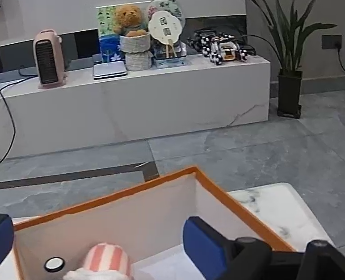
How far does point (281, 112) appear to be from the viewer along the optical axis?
1715mm

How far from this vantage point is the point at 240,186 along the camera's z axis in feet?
3.983

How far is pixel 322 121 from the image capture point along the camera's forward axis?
1647mm

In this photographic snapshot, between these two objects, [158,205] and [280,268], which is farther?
[158,205]

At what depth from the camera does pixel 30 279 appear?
0.296 m

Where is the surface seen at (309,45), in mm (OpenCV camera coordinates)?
(845, -550, 1845)

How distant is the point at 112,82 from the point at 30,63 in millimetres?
519

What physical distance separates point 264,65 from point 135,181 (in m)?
0.813

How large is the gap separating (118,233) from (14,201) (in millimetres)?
968

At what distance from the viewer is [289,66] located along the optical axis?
1.631 metres

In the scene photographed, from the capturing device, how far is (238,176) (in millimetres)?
1265

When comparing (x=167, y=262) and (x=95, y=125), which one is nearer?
(x=167, y=262)

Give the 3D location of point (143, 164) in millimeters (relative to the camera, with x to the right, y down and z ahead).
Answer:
(-118, 99, 1374)

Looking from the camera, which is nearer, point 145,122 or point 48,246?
point 48,246

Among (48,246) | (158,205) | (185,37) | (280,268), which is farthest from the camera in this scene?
(185,37)

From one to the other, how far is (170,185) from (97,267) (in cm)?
12.0

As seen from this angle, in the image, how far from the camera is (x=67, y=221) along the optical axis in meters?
0.317

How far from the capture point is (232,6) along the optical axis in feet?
5.330

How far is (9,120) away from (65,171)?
1.168 feet

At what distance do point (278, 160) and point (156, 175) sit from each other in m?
0.513

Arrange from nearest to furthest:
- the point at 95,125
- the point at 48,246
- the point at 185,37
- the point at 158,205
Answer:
1. the point at 48,246
2. the point at 158,205
3. the point at 95,125
4. the point at 185,37

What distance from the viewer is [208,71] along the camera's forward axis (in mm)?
1482

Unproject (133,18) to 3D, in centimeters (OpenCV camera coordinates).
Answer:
(-16.4, -55.5, 145.1)
